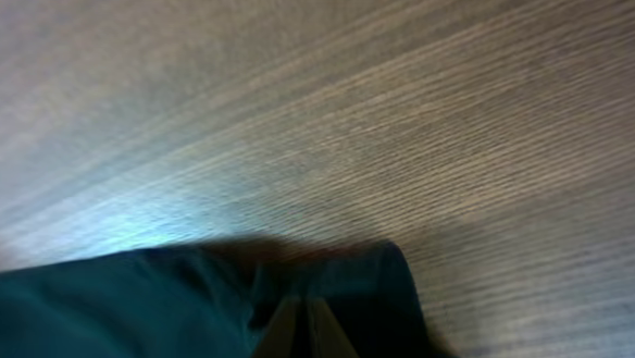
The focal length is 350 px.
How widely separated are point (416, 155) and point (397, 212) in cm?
2.9

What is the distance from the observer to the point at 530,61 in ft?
0.528

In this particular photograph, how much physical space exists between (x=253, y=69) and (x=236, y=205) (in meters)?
0.079

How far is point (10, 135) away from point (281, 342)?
12.10 inches

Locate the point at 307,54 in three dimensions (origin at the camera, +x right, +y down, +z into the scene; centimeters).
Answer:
(-0.6, -6.8, 19.3)

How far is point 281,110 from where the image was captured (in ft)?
0.639

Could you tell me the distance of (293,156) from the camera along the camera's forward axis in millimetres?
190

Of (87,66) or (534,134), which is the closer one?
(534,134)

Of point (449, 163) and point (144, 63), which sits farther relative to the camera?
point (144, 63)

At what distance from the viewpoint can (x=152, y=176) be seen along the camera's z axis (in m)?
0.217

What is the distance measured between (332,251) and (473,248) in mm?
66

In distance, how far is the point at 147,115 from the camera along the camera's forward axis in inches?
8.75

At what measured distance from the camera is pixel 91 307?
22.1cm

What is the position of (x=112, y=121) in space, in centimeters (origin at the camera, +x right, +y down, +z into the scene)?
(-13.8, -3.9, 23.1)

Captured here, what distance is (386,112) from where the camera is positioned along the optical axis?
17.8 cm

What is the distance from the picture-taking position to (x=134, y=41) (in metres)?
0.231

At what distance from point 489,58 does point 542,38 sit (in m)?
0.022

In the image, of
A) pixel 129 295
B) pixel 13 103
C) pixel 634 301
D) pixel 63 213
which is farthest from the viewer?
pixel 13 103

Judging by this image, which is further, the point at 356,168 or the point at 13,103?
the point at 13,103

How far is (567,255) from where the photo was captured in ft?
0.495

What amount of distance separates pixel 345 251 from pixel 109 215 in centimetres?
15.8

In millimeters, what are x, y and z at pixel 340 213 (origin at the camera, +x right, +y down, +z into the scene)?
(12, 18, 180)

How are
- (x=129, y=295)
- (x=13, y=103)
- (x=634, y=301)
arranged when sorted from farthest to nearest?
(x=13, y=103) > (x=129, y=295) > (x=634, y=301)
